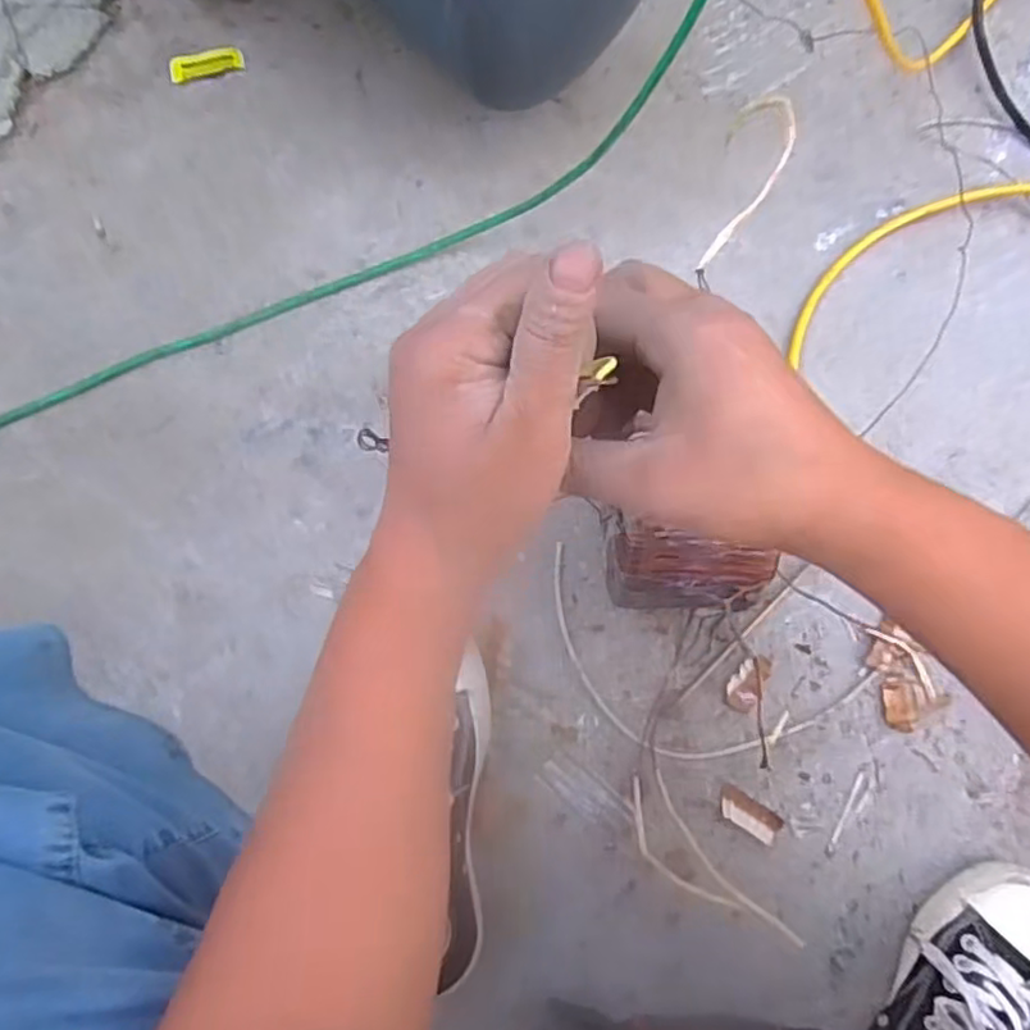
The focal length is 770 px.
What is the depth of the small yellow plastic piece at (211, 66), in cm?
72.4
